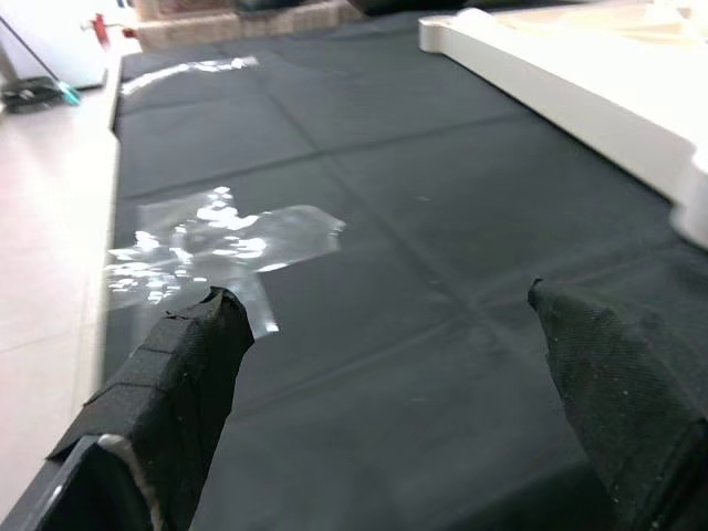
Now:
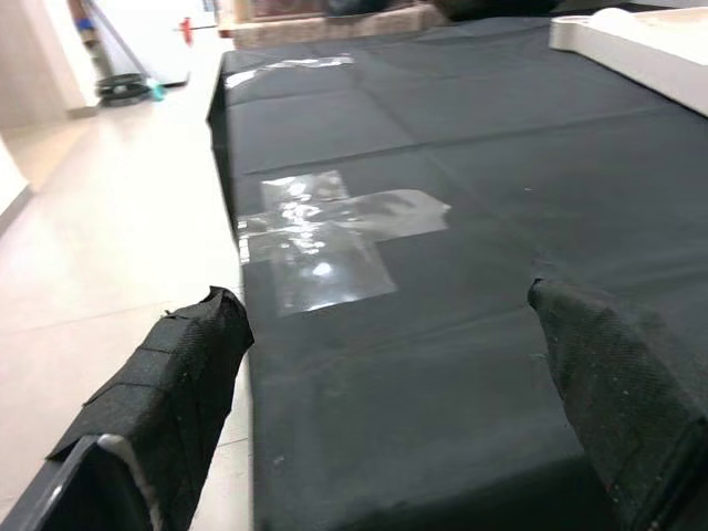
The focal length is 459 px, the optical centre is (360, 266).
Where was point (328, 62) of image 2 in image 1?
[229, 65]
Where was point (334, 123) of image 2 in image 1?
[230, 133]
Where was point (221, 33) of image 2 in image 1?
[126, 33]
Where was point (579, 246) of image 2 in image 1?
[474, 260]
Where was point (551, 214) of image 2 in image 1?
[448, 225]
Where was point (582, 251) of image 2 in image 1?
[477, 267]
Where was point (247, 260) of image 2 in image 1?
[112, 305]
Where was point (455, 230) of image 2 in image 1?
[348, 251]
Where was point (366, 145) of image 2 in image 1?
[262, 157]
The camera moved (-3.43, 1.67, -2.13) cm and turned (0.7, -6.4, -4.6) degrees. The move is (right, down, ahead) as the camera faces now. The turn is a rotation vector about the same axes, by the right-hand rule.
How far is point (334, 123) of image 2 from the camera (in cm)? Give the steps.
Same point in image 1: (230, 133)
Lens distortion: small
Without the rotation = (230, 133) rotated by (-0.7, 6.4, 4.6) degrees = (295, 134)
Shift in x = 295 − 334 = -39 px
Pixels from centre = 295 − 360 = -65 px
Depth = (focal length × move right − pixels from centre × move ahead) ÷ shift = (459 × (-3.43) − (-65) × (-2.13)) ÷ (-39) = (-1574.37 − 138.45) ÷ (-39) = -1712.82 ÷ (-39) = 43.9 cm
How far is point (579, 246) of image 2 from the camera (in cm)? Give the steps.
Same point in image 1: (474, 260)
Lens distortion: small
Without the rotation = (474, 260) rotated by (-0.7, 6.4, 4.6) degrees = (530, 277)
Shift in x = 530 − 579 = -49 px
Pixels from centre = 530 − 360 = 170 px
Depth = (focal length × move right − pixels from centre × move ahead) ÷ shift = (459 × (-3.43) − 170 × (-2.13)) ÷ (-49) = (-1574.37 − (-362.1)) ÷ (-49) = -1212.27 ÷ (-49) = 24.7 cm
